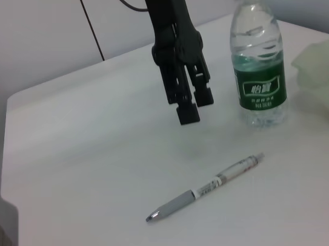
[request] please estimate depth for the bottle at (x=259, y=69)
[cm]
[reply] approximately 42.5 centimeters
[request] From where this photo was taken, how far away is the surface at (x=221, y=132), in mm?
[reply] approximately 487 millimeters
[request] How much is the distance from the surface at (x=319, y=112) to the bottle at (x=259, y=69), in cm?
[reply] approximately 10.9 centimeters
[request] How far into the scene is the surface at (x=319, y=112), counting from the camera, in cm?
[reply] approximately 46.7 centimeters
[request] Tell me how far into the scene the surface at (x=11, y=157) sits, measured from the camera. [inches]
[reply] approximately 22.6 inches
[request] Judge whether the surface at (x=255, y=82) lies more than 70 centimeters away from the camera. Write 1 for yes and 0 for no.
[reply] 0
